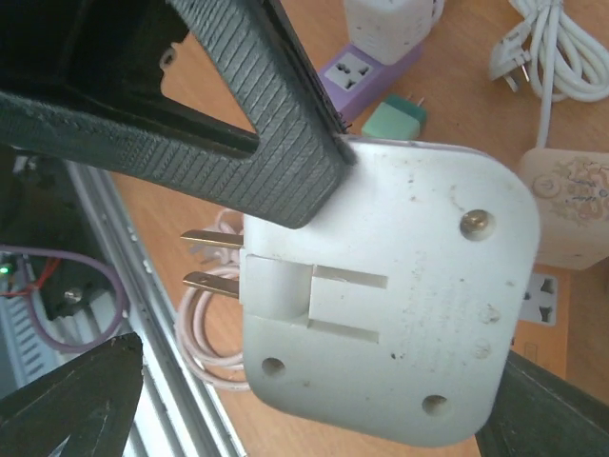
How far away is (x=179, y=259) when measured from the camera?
357mm

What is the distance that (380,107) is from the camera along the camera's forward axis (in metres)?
0.332

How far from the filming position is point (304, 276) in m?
0.077

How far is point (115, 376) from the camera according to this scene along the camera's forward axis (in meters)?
0.083

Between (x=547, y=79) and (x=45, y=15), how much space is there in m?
0.356

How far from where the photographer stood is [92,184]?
1.351 feet

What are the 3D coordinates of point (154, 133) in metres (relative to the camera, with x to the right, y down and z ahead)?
(-0.026, -0.016, 0.065)

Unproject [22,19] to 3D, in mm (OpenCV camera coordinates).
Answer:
(-47, -35, 63)

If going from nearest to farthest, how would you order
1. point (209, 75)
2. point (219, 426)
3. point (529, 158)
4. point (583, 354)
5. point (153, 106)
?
point (153, 106) < point (529, 158) < point (583, 354) < point (219, 426) < point (209, 75)

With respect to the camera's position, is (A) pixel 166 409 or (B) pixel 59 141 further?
(A) pixel 166 409

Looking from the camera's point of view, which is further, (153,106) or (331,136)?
(153,106)

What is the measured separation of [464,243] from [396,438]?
4.6 centimetres

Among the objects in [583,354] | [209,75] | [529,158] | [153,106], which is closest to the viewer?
[153,106]

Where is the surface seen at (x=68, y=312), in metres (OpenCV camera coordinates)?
(-0.224, 0.083, 0.356)

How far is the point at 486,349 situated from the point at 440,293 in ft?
0.048

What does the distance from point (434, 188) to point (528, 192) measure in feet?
0.050

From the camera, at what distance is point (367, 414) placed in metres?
0.081

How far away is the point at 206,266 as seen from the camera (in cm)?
34.7

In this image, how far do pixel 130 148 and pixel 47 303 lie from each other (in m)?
0.378

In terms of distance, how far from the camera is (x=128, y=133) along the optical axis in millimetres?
64

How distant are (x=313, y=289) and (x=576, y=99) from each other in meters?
0.342

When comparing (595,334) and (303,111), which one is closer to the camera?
(303,111)

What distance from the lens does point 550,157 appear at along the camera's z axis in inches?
8.66
